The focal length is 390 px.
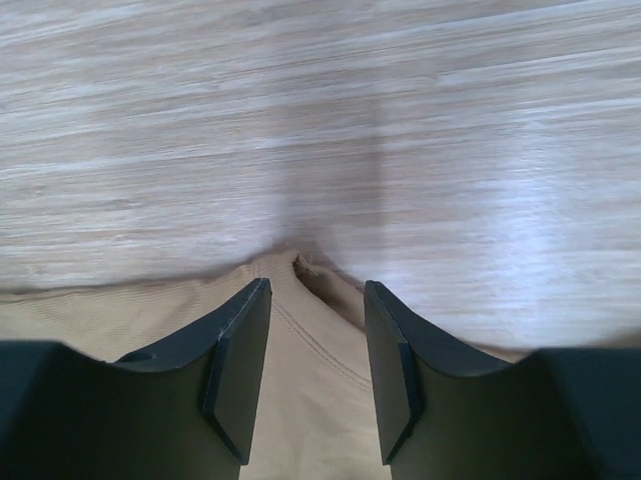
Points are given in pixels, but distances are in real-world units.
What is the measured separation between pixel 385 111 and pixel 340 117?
19mm

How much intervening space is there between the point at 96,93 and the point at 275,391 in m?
0.18

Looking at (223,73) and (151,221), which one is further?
(151,221)

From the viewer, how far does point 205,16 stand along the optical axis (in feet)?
0.54

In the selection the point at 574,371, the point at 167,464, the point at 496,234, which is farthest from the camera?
the point at 496,234

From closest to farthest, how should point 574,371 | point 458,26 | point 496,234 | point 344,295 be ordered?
point 574,371
point 458,26
point 496,234
point 344,295

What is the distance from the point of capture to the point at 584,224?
16.1 centimetres

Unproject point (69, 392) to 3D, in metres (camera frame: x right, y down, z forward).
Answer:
(-0.024, 0.015, 0.037)

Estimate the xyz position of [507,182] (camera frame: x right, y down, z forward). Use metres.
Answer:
(0.077, -0.024, 0.162)

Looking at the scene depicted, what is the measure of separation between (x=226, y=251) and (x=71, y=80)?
109mm

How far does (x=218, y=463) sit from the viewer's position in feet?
0.27

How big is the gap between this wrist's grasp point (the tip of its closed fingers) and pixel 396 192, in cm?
5.7

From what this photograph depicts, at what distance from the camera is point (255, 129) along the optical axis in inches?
6.87

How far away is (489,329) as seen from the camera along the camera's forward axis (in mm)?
184

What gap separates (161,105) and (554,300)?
7.82 inches

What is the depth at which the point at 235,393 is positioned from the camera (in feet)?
0.30

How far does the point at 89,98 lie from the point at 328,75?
0.12 m

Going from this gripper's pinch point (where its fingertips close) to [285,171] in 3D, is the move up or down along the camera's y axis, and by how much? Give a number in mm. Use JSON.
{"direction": "up", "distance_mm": 49}

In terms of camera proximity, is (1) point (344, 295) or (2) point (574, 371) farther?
(1) point (344, 295)

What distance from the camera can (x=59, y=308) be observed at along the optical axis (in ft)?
0.76

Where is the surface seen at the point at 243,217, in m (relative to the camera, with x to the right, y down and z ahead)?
(-0.038, -0.011, 0.190)

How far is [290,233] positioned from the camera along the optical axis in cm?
18.7

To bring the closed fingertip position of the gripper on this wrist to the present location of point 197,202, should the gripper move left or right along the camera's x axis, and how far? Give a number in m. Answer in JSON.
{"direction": "left", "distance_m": 0.058}

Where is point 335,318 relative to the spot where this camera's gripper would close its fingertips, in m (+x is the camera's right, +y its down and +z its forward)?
(0.009, 0.021, 0.046)

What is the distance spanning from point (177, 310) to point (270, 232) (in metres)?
0.07

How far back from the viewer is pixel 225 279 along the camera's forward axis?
7.95 inches

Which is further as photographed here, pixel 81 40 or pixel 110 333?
pixel 110 333
